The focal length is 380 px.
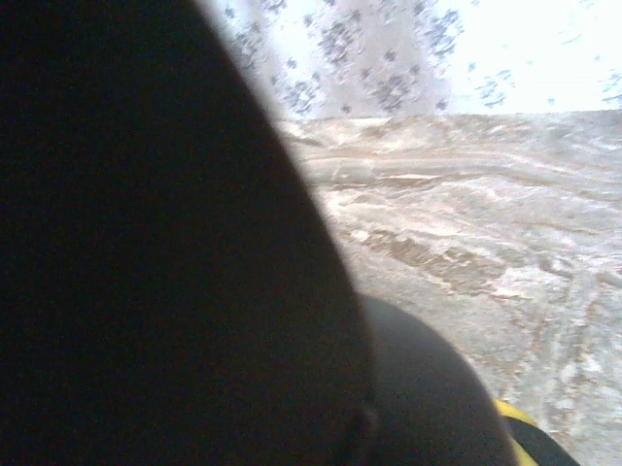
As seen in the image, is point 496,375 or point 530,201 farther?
point 530,201

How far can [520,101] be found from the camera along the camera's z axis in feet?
1.398

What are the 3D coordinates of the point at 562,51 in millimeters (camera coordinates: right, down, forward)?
(251, -183, 378)

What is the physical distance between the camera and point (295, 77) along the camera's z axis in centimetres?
46.7

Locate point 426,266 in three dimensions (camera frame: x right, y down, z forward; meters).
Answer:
(0.100, 0.029, 0.332)

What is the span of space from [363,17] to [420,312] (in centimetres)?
30.5

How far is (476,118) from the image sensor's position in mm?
444

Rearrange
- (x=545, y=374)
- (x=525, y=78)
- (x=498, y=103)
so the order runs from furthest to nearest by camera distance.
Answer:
(x=498, y=103), (x=525, y=78), (x=545, y=374)

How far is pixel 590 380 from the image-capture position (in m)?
0.252

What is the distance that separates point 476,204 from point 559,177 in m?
0.086

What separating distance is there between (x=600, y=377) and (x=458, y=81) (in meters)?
0.320

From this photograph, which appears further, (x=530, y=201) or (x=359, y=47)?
(x=359, y=47)

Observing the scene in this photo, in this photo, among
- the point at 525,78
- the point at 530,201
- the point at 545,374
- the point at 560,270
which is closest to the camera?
the point at 545,374

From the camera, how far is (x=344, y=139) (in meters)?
0.468

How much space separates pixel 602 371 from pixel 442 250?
0.459 ft

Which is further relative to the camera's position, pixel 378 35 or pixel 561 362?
pixel 378 35

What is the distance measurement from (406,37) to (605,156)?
0.765 ft

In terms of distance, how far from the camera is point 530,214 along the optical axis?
346mm

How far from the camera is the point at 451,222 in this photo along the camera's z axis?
0.357 meters

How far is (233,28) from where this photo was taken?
43.6 centimetres

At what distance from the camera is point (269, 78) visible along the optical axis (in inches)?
18.74

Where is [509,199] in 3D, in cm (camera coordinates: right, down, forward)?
(18.9, -3.2, 36.1)

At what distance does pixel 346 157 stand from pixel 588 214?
0.803ft
